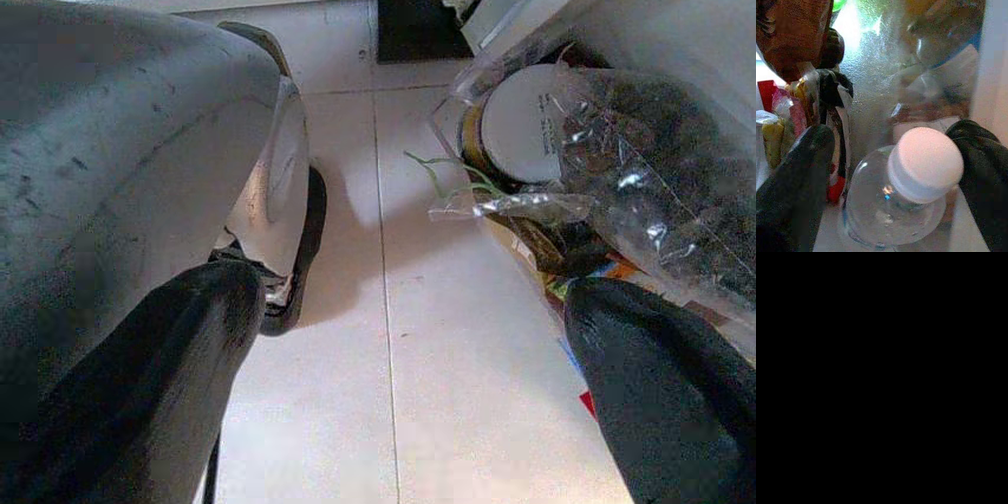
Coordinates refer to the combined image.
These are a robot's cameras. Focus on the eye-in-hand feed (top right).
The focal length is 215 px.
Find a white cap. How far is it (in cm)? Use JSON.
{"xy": [926, 164], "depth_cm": 7.7}
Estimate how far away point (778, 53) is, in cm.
26.2
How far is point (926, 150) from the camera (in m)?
0.080
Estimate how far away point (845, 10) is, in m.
0.331
